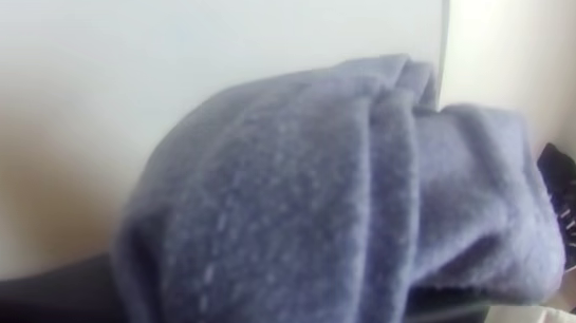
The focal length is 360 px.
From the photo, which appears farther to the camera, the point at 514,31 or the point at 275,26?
the point at 514,31

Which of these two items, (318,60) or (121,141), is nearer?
(121,141)

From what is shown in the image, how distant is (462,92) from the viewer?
0.672m

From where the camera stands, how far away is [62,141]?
37.7cm

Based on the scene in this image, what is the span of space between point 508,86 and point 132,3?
0.805 m

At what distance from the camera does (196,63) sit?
40.0 centimetres

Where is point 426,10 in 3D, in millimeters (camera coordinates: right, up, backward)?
(225, 226, -501)

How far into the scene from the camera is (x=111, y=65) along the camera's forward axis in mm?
351

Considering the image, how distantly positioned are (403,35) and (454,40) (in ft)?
0.446

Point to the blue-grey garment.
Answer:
(274, 217)

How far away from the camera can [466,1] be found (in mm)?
524

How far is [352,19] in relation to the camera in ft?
1.495

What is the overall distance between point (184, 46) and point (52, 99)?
0.536 ft

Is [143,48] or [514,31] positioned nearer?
[143,48]

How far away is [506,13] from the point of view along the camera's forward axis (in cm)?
58.9

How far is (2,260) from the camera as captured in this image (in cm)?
44.1

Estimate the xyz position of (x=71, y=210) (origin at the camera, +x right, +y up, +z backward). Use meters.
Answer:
(-0.303, -0.074, -0.446)
